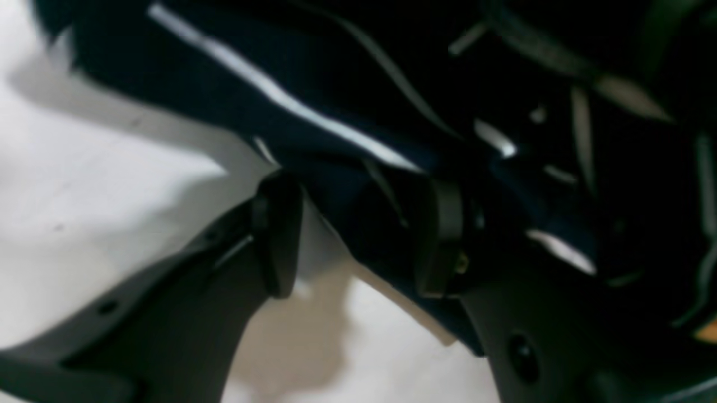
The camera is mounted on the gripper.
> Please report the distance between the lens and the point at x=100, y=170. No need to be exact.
The point at x=100, y=170 sits about 11 cm away.
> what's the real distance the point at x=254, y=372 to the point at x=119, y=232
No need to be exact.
Roughly 7 cm in a straight line.
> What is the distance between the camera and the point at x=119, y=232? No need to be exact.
Roughly 11 cm from the viewpoint.
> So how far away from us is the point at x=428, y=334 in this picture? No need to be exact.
Looks like 14 cm.
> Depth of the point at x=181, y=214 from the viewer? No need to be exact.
It's about 11 cm away.
